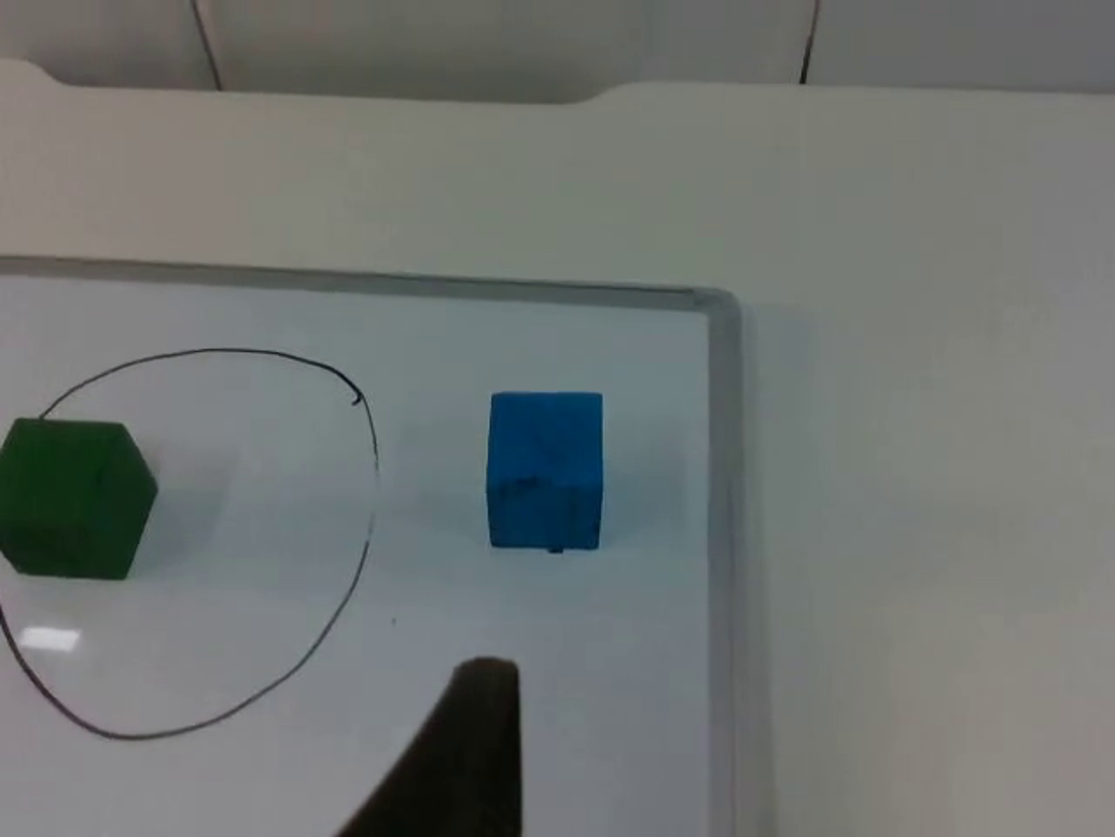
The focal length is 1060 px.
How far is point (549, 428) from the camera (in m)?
0.452
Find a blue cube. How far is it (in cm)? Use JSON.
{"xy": [546, 469], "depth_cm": 43.9}
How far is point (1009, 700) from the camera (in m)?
0.431
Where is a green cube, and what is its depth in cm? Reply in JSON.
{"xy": [68, 497], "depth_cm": 43.7}
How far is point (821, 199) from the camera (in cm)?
61.9
